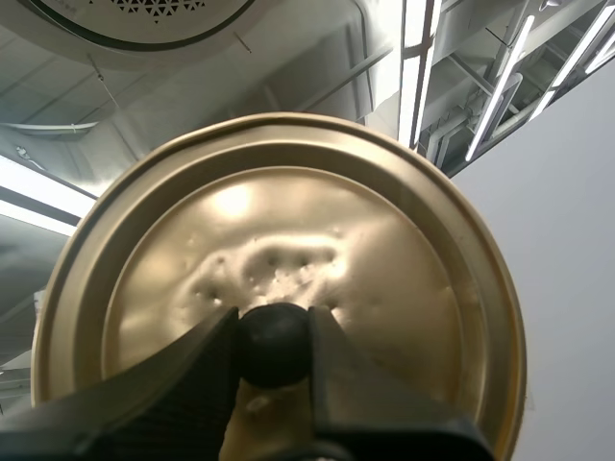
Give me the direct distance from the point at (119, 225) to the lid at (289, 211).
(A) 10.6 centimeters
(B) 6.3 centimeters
(B)
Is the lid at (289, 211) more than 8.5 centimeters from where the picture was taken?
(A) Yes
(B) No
(A)
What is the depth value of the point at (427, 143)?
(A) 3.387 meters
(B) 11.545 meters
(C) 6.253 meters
(A)
